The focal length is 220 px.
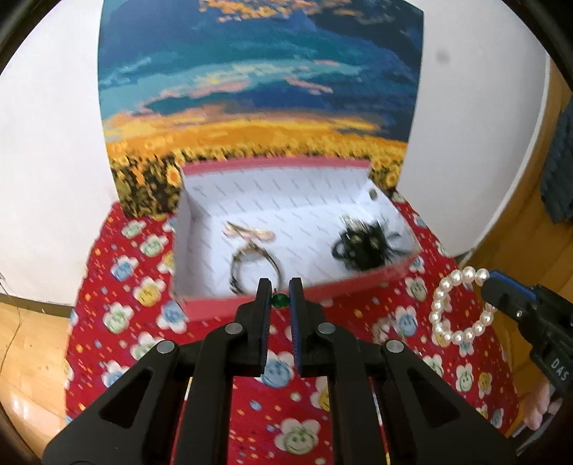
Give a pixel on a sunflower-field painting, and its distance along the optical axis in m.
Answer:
(258, 107), 0.260 m

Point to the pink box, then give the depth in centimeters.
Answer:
(222, 308), 19.1 centimeters

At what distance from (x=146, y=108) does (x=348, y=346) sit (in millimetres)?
321

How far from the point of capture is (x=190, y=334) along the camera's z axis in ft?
0.633

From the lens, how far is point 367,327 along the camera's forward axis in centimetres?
21.3

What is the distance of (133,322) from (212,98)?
0.938 feet

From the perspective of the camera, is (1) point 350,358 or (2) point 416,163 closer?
(1) point 350,358

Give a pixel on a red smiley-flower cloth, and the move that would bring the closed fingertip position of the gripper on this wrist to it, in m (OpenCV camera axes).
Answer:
[125, 322], offset (-0.172, 0.070, 0.056)

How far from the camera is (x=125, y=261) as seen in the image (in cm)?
24.5

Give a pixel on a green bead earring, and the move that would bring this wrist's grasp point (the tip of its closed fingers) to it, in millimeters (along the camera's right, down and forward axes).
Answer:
(280, 300), offset (1, 10, 1)

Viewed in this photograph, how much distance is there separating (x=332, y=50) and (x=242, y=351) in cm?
33.7

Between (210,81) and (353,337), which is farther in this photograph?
(210,81)

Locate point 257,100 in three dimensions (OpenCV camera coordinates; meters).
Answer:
(-0.029, -0.168, 0.253)

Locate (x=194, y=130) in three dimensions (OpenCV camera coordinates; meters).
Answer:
(-0.114, -0.131, 0.258)

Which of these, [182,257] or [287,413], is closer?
[287,413]

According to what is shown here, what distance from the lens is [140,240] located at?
276mm

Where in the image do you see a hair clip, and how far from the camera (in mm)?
[251, 232], 289 mm

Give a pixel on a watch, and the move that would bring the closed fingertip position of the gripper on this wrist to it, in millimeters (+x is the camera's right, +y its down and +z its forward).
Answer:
[251, 263], offset (-34, 7, 131)

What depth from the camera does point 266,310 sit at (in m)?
0.095

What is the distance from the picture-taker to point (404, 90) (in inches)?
10.63

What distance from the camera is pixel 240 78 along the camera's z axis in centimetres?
23.0

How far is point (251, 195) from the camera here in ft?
1.050

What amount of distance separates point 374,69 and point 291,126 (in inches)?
6.41
